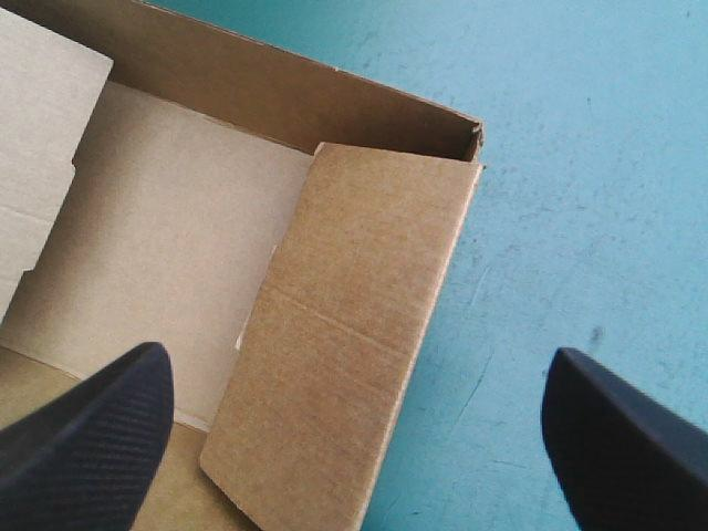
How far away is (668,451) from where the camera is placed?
3.14 inches

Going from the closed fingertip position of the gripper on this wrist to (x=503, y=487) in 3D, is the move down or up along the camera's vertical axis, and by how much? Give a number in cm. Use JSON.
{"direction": "down", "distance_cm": 10.6}

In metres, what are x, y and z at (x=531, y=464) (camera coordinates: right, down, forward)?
(0.100, 0.126, 0.308)

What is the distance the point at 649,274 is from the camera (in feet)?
1.061

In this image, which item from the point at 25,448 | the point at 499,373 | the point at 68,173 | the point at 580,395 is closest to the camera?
the point at 25,448

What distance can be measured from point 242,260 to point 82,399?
242mm

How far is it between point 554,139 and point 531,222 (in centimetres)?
5.5

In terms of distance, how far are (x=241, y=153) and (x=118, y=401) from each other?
261 millimetres

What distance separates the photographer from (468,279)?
32.8cm

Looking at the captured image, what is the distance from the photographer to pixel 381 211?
0.751ft

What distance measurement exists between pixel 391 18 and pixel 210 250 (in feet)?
0.624

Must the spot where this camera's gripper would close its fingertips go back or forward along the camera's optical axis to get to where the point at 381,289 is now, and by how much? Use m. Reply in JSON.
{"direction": "forward", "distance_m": 0.091}

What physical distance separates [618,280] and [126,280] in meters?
0.292

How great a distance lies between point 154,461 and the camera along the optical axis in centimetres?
11.3

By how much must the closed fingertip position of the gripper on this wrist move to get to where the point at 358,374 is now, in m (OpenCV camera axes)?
(0.001, 0.019, 0.085)

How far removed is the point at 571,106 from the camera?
1.127 ft

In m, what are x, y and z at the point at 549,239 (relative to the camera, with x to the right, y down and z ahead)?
(0.118, 0.000, 0.330)

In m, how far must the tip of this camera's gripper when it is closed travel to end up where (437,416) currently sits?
0.210

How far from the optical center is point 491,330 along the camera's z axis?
1.057 ft

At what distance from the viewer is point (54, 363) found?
323 mm

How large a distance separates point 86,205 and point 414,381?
0.225m

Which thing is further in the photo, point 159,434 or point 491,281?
point 491,281

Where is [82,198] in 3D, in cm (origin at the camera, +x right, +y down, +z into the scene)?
(-16.6, -2.5, 33.8)

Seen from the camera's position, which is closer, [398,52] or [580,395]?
[580,395]

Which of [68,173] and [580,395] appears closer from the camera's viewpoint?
[580,395]

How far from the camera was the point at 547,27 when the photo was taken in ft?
1.160

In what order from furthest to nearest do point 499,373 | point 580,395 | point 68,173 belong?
point 499,373, point 68,173, point 580,395
